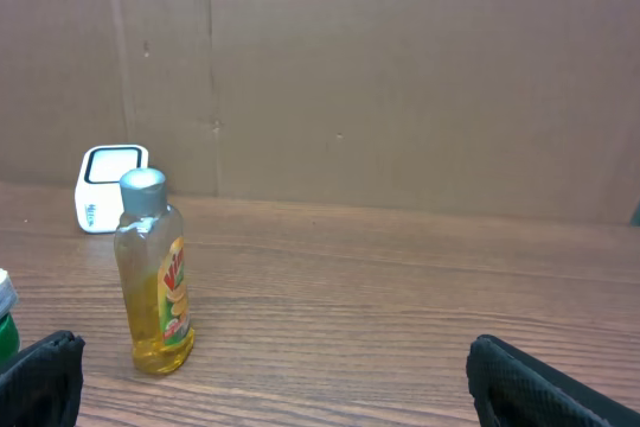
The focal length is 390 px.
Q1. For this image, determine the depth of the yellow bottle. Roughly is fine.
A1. around 27 centimetres

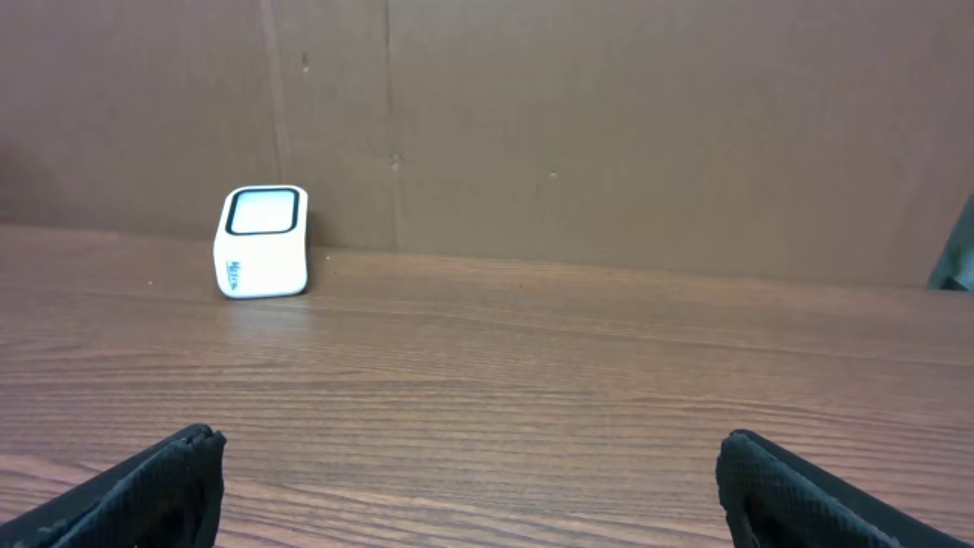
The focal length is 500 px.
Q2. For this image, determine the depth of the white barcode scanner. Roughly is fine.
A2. around 52 centimetres

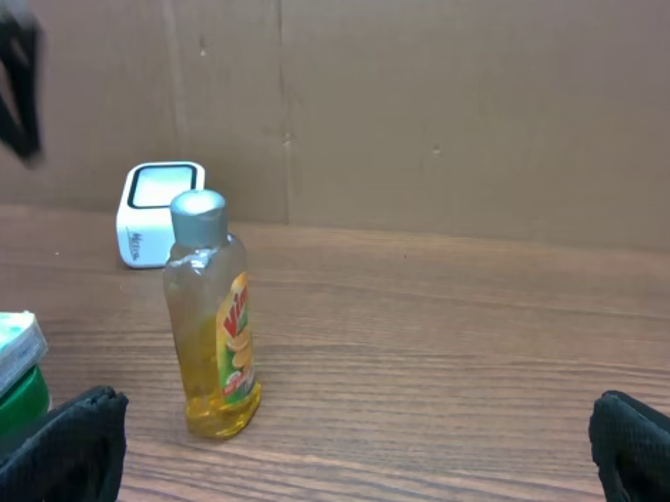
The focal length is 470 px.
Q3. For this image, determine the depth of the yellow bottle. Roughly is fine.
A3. around 27 centimetres

